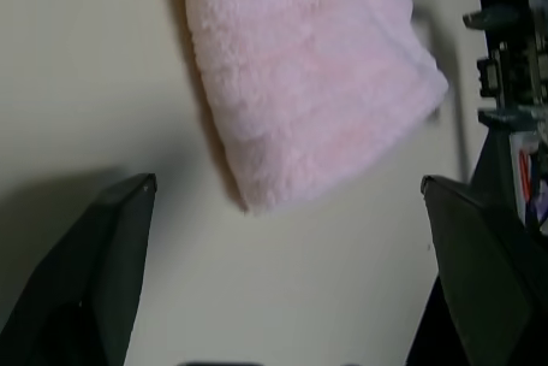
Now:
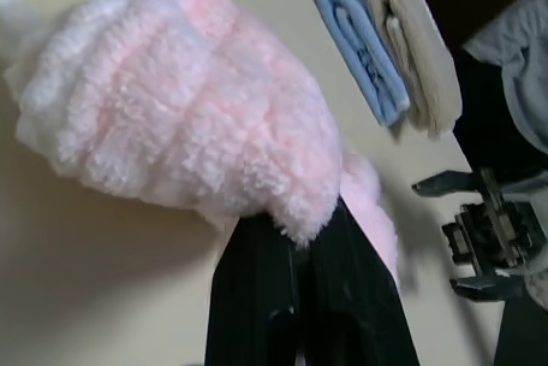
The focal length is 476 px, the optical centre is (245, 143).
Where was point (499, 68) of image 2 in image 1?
out of view
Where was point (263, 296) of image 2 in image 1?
on the gripper
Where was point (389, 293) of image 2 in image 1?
on the gripper
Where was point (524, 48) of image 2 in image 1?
out of view
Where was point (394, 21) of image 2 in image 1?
out of view
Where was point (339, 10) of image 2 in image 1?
out of view
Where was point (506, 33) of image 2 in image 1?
out of view
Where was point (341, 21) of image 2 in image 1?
out of view
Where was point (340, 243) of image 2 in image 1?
on the gripper
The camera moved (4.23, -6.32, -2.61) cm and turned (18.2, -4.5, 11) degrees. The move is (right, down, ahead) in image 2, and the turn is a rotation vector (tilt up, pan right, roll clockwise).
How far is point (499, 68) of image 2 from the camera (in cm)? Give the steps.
Match in image 1: out of view, so can't triangulate
Depth by eye ≈ 95.8 cm
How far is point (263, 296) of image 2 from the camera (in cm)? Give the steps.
Match in image 1: it moves with the camera, so can't triangulate
Depth by eye ≈ 7.9 cm
